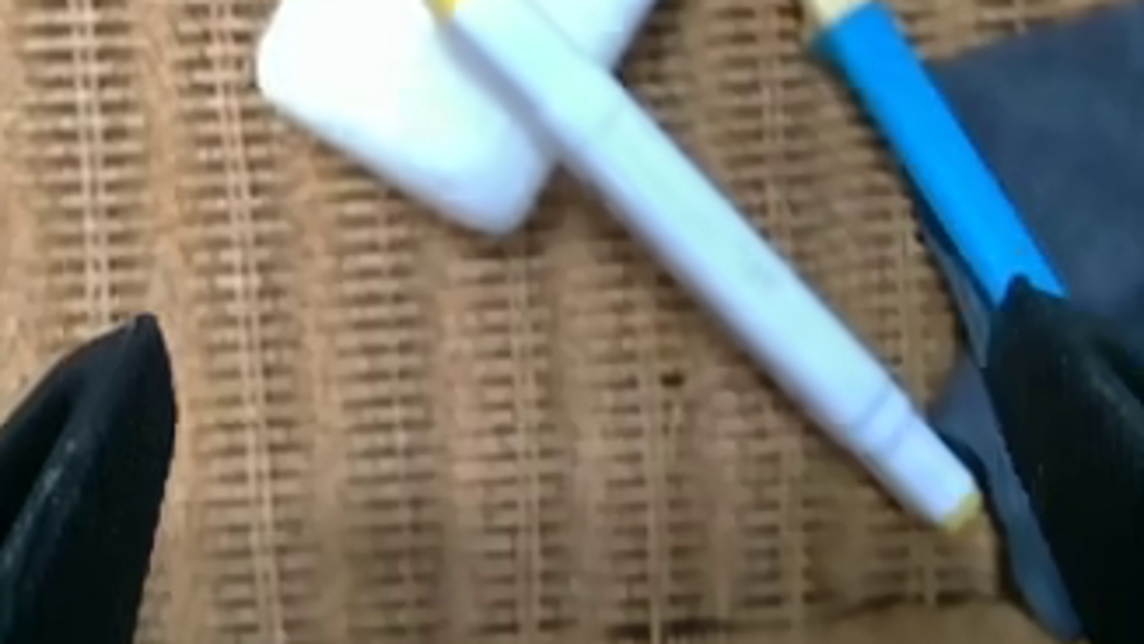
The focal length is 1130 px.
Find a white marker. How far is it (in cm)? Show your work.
Pixel: (624, 155)
Endpoints: (677, 274), (740, 214)
Apparent span = √((740 − 677)² + (274 − 214)²) = 87 px
Actual span ≈ 1.6 cm
Depth = focal length × actual span / apparent span = 1130 × 1.6 / 87 = 20.8 cm
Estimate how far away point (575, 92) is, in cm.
20.0
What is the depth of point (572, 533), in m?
0.239
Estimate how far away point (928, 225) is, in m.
0.242
